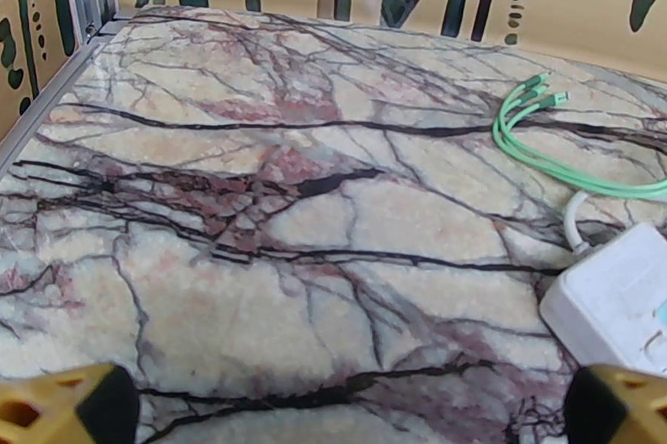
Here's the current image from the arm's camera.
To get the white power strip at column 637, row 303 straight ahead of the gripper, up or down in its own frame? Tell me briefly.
The gripper should go down.
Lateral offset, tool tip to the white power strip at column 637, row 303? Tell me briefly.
My estimate is 137 millimeters to the right.
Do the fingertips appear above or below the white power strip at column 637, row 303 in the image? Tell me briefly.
In the image, the fingertips are below the white power strip at column 637, row 303.
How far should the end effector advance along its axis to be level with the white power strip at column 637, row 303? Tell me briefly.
74 millimeters or so.
